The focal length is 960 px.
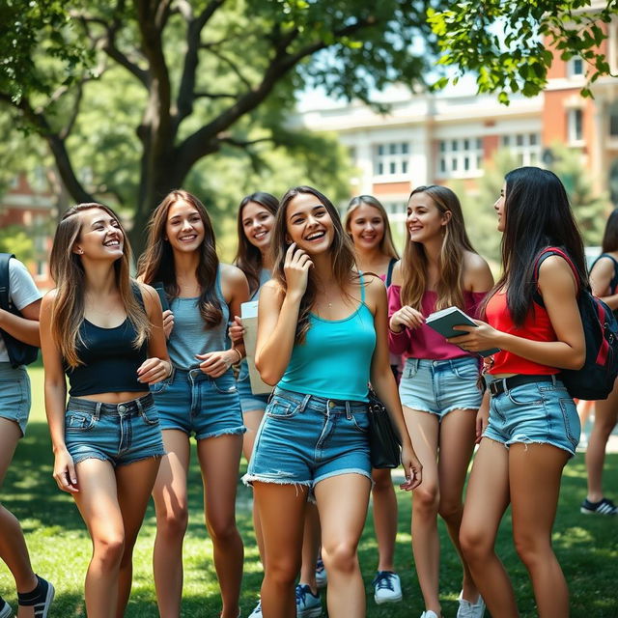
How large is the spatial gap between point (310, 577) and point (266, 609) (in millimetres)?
1666

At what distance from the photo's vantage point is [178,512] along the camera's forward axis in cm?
512

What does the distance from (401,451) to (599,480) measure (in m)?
4.39

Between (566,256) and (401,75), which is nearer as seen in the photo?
(566,256)

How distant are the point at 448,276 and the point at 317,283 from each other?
145 cm

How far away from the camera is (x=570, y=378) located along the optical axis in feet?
14.9

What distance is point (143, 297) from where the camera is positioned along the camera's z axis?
4930 mm

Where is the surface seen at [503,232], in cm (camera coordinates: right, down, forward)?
(95, -37, 470)

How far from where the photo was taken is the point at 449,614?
589cm

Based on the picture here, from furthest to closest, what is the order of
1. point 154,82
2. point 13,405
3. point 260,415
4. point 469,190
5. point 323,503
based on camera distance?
point 469,190 → point 154,82 → point 260,415 → point 13,405 → point 323,503

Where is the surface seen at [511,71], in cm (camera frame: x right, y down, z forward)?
(144, -169, 688)

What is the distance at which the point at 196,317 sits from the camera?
559cm

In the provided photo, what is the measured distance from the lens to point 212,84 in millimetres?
31891

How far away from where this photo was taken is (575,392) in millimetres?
4512

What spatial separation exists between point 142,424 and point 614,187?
1836 inches

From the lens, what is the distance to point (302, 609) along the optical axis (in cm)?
588

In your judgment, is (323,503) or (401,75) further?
(401,75)

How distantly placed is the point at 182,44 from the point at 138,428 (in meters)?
27.2

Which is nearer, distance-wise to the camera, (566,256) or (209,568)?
(566,256)

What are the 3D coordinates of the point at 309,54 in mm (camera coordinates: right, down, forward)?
(8, -4020, 15227)

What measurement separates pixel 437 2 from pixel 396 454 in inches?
457

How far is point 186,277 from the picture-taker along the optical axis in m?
5.75

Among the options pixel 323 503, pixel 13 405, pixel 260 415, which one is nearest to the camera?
pixel 323 503
